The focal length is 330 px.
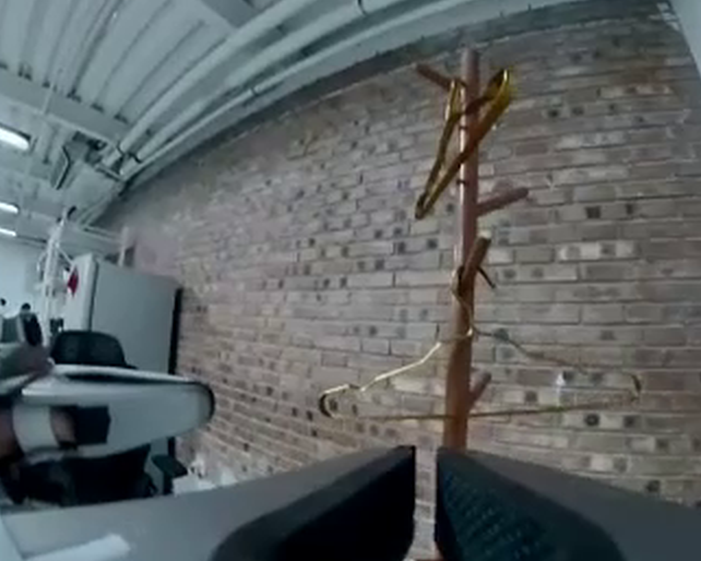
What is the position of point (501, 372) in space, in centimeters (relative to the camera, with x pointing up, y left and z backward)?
(-25.8, -41.1, -82.8)

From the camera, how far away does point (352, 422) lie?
1111 mm

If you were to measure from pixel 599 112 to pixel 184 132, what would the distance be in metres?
2.334

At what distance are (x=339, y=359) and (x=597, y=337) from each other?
33.46 inches

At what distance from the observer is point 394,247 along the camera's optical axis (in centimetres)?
112.3

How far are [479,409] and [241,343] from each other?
3.747 feet

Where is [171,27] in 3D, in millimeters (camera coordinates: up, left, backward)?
(1450, 1110, -1638)

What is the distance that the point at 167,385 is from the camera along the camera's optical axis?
0.167 meters

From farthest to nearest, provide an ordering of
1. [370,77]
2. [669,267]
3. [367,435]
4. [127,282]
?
1. [127,282]
2. [370,77]
3. [367,435]
4. [669,267]

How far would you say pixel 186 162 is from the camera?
2404 millimetres

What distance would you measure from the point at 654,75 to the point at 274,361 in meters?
1.749

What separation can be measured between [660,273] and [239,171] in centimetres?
198.9

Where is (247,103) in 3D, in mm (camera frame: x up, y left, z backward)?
(1047, 645, -1890)

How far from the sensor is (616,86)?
28.48 inches

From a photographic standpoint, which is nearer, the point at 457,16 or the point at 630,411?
the point at 630,411

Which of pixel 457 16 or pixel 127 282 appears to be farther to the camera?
pixel 127 282

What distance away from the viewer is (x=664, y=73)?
627 mm

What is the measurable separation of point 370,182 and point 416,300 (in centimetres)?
50.6

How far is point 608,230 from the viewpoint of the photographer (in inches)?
27.70

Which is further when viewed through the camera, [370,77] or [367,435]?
[370,77]

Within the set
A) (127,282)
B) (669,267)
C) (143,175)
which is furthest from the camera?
(143,175)

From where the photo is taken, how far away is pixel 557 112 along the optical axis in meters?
0.835

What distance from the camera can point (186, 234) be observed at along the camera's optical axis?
7.005 ft
